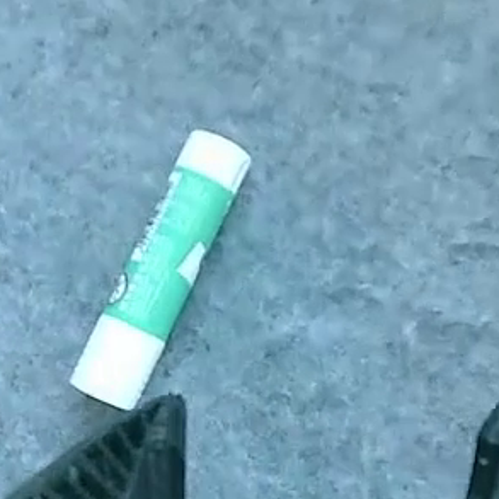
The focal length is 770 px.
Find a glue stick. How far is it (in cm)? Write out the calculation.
Location: (159, 266)
Edge pixels: (99, 400), (223, 139)
Apparent size = sqrt((223 - 99)^2 + (400 - 139)^2) = 289 px
Physical size ≈ 8.1 cm
Distance from the camera = focal length * physical size / apparent size = 770 * 8.1 / 289 = 21.6 cm
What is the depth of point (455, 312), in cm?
20.5
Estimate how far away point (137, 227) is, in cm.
23.9
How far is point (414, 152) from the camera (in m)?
0.221
